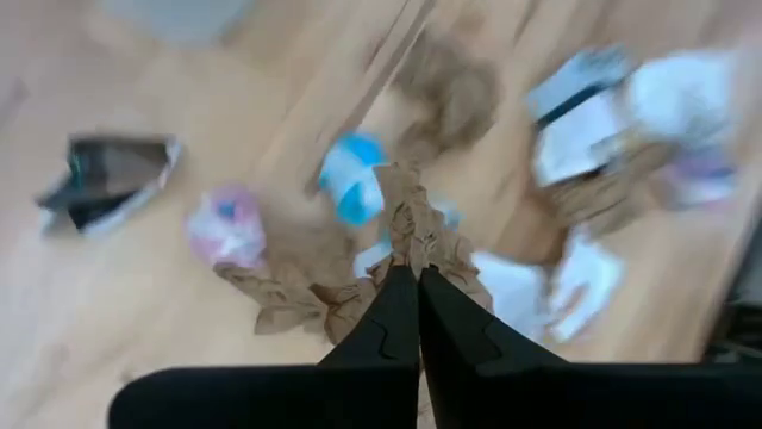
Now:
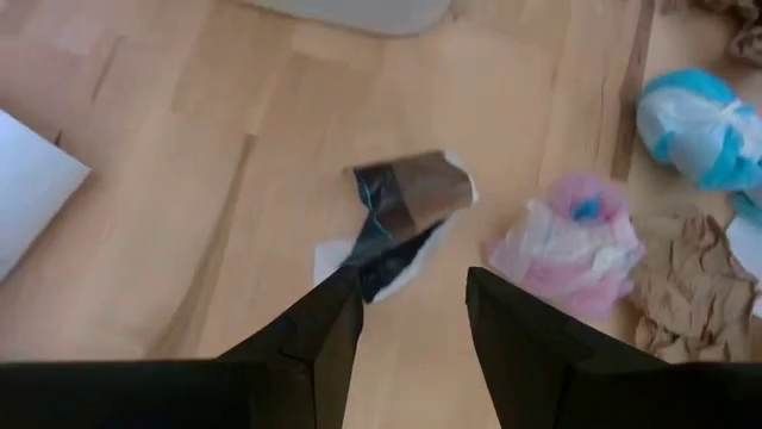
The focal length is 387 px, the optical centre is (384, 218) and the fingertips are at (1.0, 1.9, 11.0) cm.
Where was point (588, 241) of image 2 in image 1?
[222, 230]
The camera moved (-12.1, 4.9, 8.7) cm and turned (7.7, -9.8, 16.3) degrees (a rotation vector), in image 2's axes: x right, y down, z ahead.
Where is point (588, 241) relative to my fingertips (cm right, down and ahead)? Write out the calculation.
Same point in image 1: (222, 230)
Lens distortion: small
With the camera's turn undone = (222, 230) rotated by (-7.7, 9.8, -16.3) degrees = (309, 315)
Shift in x = 309 - 588 = -279 px
Pixels from centre = 309 - 384 = -75 px
Depth = (focal length × move right - pixels from centre × move ahead) / shift = (387 × (-12.1) - (-75) × 8.7) / (-279) = (-4682.7 - (-652.5)) / (-279) = -4030.2 / (-279) = 14.4 cm
Right of the camera = (x - centre x) × depth / focal length = (588 - 384) × 14.4 / 387 = 7.6 cm
Down from the camera = (y - centre y) × depth / focal length = (241 - 218) × 14.4 / 387 = 0.9 cm
From the fingertips = (right, down, depth) - fingertips = (7.6, 0.9, 14.4) - (1.0, 1.9, 11.0) = (6.6, -1.0, 3.4) cm
Would the fingertips close on that exact spot? no
